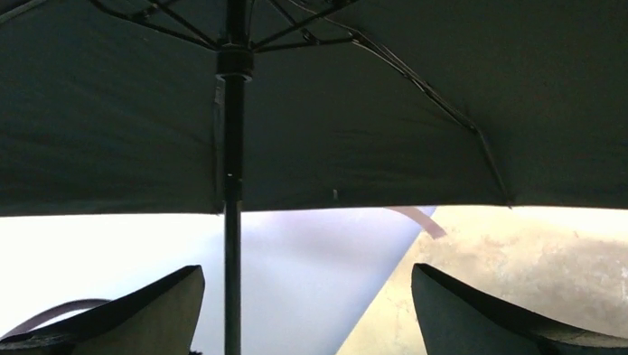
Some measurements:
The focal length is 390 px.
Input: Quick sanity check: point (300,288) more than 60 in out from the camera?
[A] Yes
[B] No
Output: [B]
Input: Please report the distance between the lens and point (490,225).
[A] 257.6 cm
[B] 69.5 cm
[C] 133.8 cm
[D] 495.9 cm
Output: [B]
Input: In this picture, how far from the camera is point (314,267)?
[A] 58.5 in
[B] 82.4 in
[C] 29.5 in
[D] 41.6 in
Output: [C]
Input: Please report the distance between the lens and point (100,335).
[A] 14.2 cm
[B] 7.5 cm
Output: [B]
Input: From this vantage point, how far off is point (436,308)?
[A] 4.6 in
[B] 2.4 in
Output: [A]
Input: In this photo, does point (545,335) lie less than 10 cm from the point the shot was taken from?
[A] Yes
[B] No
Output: [A]
